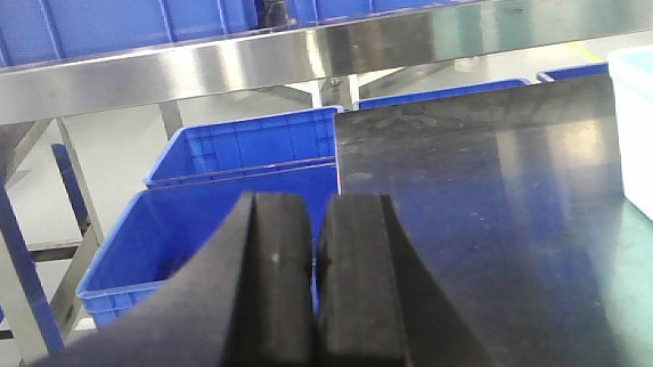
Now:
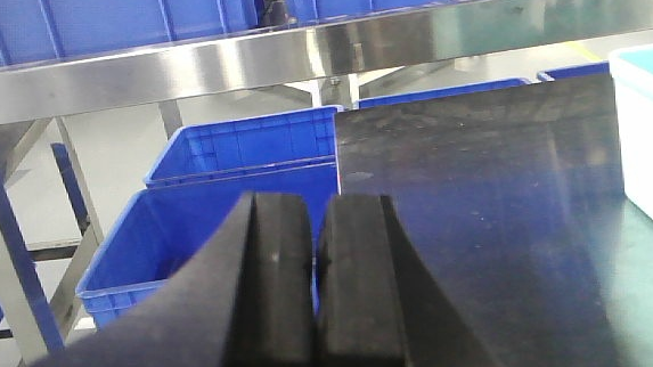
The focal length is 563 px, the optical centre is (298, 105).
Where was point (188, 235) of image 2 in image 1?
[188, 235]
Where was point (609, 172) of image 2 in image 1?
[608, 173]
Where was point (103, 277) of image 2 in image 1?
[103, 278]
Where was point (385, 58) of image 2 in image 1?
[385, 59]
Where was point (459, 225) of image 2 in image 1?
[459, 225]
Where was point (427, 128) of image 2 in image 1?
[427, 128]
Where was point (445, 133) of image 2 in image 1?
[444, 134]
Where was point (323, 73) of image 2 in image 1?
[323, 74]
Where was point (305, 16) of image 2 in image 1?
[306, 17]
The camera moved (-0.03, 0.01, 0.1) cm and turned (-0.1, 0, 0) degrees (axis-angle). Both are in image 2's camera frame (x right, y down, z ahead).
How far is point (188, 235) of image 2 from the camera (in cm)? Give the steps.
In image 1: (188, 235)
Lens distortion: small
Without the rotation = (188, 235) rotated by (0.1, 0, 0) degrees = (188, 234)
Shift in y = 234 - 235 = -1 px, too small to triangulate
Estimated depth ~ 112.0 cm
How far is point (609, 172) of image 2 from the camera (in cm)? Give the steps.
In image 1: (608, 173)
Lens distortion: small
Without the rotation = (608, 173) rotated by (0.1, 0, 0) degrees = (608, 172)
Shift in x = 608 - 609 = -1 px, too small to triangulate
Estimated depth ~ 43.7 cm
